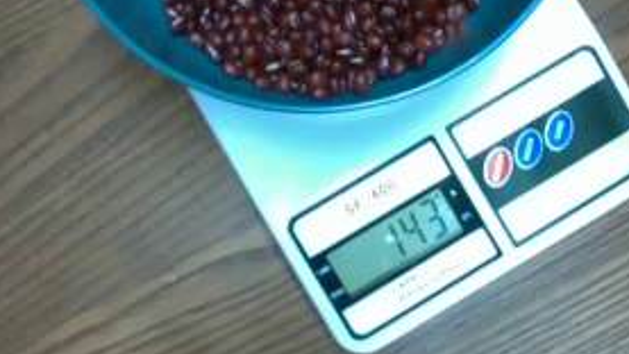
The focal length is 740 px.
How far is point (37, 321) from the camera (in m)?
0.308
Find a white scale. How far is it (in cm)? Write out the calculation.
Position in the image: (423, 189)
Opposite edges: (272, 230), (601, 41)
Span in pixels = √((601 − 272)² + (230 − 41)²) = 379 px
Real span ≈ 15.2 cm
Depth = focal length × real span / span in pixels = 740 × 15.2 / 379 = 29.7 cm
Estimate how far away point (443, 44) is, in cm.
26.5
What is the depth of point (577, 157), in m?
0.295
